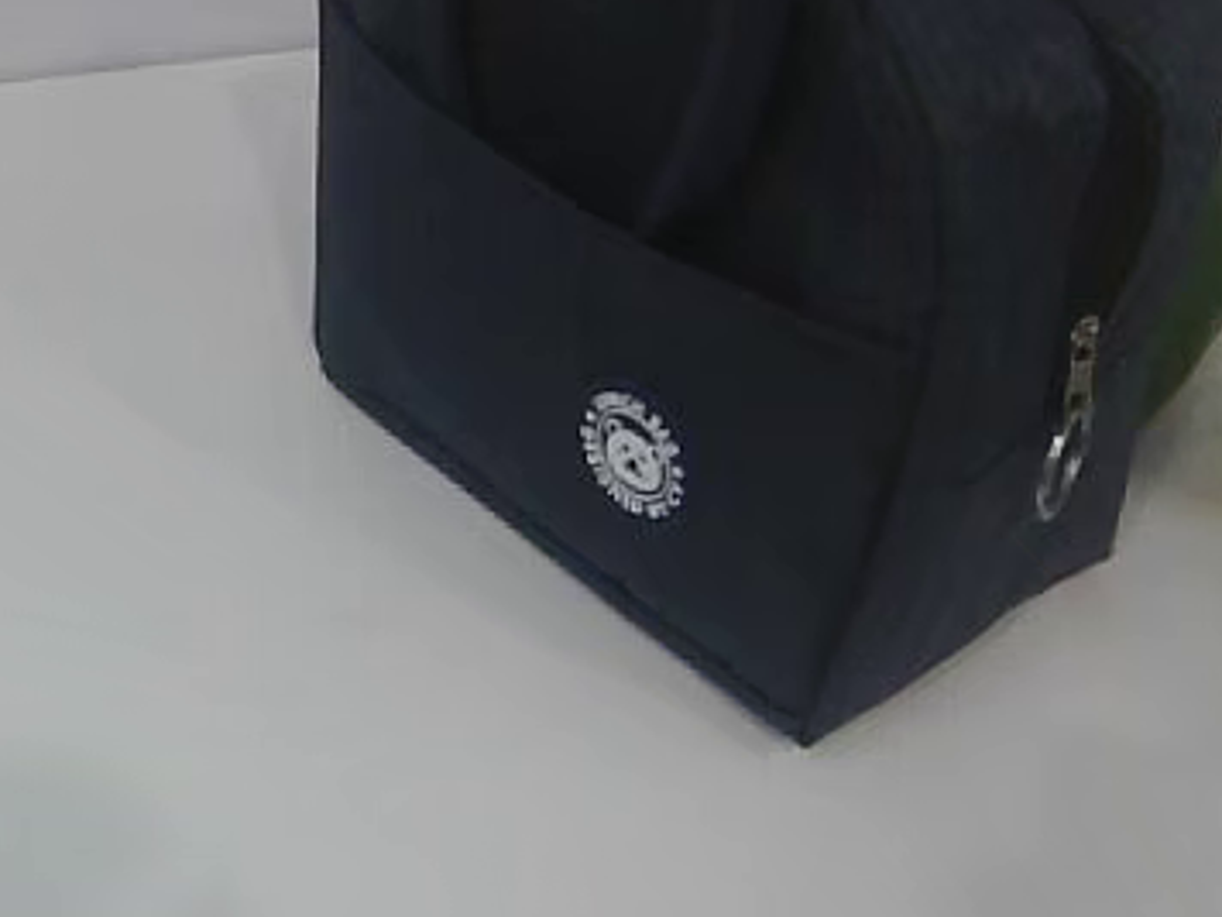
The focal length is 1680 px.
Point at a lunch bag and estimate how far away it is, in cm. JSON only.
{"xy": [756, 317], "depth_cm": 36.5}
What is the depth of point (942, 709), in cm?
44.7
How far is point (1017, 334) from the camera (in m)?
0.355
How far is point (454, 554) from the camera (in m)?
0.494
